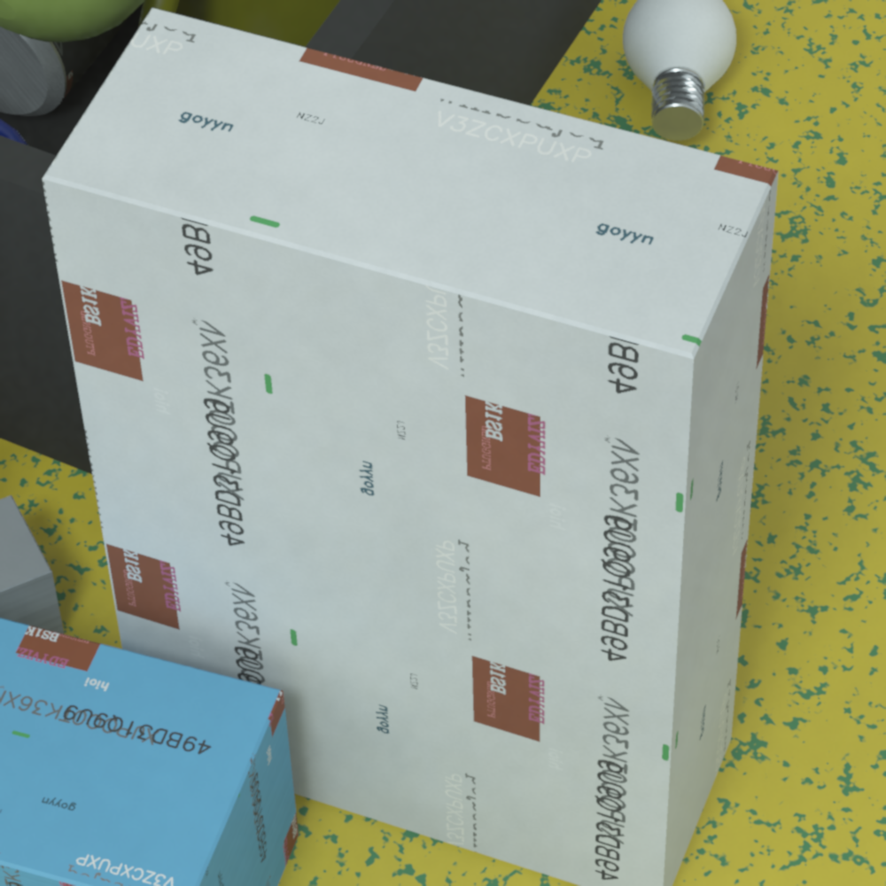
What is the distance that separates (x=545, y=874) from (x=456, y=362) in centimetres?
20.3

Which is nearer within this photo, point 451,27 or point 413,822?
point 413,822

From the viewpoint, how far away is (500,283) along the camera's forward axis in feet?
2.28

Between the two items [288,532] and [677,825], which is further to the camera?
[677,825]

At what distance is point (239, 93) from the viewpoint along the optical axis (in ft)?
2.40

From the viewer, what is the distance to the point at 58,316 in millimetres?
900

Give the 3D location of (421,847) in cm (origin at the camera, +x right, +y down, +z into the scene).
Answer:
(-0.6, 10.9, 86.9)

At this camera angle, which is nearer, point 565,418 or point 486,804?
point 565,418

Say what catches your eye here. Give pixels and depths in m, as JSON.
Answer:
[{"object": "box", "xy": [424, 432], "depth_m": 0.735}]

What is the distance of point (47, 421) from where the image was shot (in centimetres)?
94.4

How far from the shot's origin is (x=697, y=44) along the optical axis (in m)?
1.02

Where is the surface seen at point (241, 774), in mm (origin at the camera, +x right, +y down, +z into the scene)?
(-50, 83, 802)

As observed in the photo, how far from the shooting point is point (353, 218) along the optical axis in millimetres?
707

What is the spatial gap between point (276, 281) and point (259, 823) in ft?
0.57

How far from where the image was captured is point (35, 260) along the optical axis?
2.905 ft

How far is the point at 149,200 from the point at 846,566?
0.966 feet

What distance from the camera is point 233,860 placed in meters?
0.81

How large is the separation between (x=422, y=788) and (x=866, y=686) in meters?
0.14
